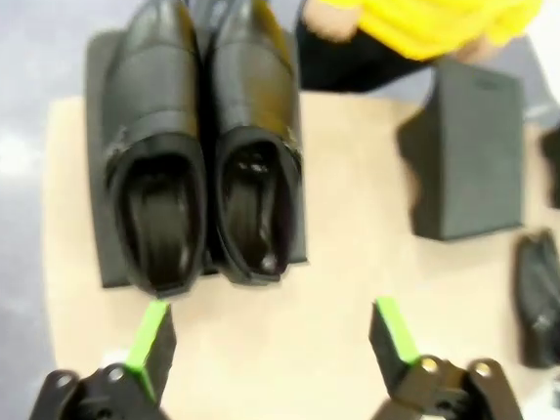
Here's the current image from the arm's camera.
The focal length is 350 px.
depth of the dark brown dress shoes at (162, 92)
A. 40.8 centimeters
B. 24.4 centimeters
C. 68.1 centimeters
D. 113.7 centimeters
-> B. 24.4 centimeters
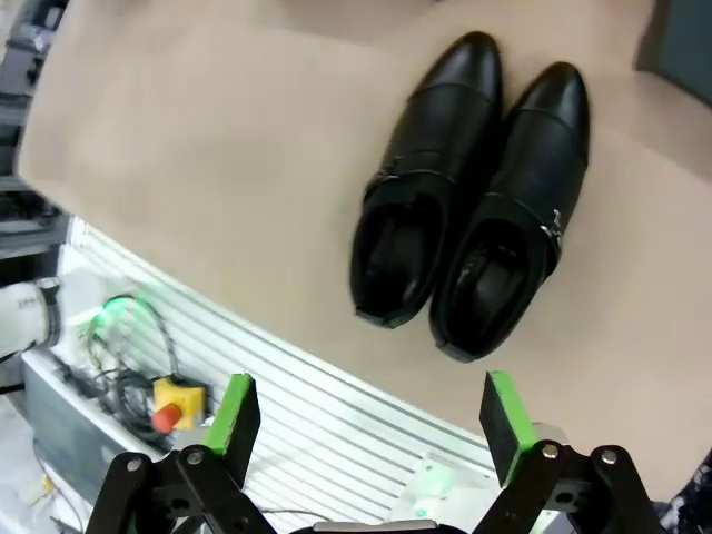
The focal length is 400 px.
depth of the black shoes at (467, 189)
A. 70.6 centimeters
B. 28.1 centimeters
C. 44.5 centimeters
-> B. 28.1 centimeters
